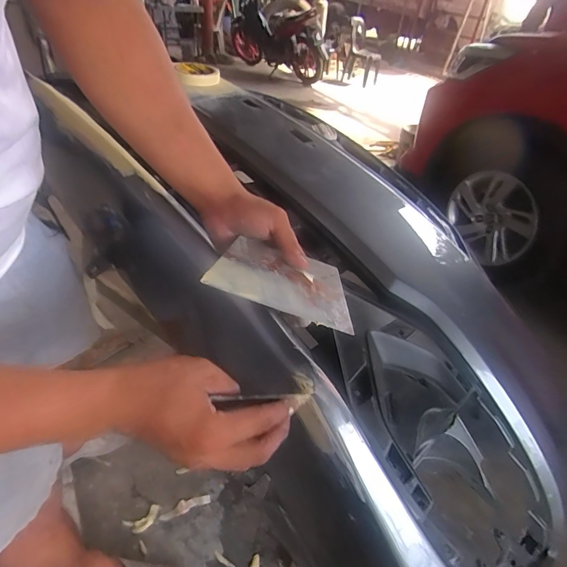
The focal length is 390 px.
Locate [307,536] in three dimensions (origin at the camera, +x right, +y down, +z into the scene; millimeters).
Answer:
(28, 285, 436)

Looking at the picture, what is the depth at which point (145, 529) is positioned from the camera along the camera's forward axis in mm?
962

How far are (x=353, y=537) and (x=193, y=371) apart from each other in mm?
242

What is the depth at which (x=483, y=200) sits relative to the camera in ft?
6.404

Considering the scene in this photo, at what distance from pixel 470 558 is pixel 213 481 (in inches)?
30.71

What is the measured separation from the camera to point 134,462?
3.607ft

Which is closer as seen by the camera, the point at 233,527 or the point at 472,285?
the point at 472,285

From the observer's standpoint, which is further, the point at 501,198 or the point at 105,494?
the point at 501,198

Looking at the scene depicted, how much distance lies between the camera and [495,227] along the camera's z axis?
1.972 meters

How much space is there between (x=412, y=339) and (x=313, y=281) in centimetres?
16.4

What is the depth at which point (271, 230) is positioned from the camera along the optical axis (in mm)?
397

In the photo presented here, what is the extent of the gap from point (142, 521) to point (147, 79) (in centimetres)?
102.1

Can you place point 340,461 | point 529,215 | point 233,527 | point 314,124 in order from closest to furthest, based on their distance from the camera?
1. point 340,461
2. point 314,124
3. point 233,527
4. point 529,215

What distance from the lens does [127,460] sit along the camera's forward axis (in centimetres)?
110.1

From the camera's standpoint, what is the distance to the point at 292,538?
463 mm

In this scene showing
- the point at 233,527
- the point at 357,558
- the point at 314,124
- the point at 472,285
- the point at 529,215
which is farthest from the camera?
the point at 529,215

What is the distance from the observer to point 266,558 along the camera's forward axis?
953mm

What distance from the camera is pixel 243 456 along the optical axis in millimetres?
298

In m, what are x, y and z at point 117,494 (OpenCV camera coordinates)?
(-0.447, 0.568, 1.039)

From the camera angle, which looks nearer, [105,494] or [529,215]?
[105,494]

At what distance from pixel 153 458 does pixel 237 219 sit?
3.173 feet

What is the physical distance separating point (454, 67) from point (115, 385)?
2439 mm

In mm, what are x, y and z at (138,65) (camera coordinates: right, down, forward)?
(-135, -204, 362)
